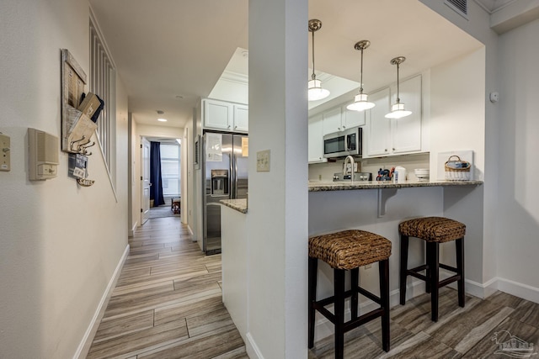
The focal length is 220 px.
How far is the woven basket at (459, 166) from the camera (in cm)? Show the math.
Opposite edges: (444, 167), (471, 167)
Physical span: about 25.4 cm
Span in the image = 471 - 444 = 27 px
Depth = focal length * physical span / span in the image = 220 * 25.4 / 27 = 207.0 cm
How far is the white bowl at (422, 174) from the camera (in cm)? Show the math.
Opposite edges: (414, 174), (429, 174)
Physical span: about 16.2 cm
Span in the image = 429 - 414 = 15 px
Depth = focal length * physical span / span in the image = 220 * 16.2 / 15 = 237.6 cm
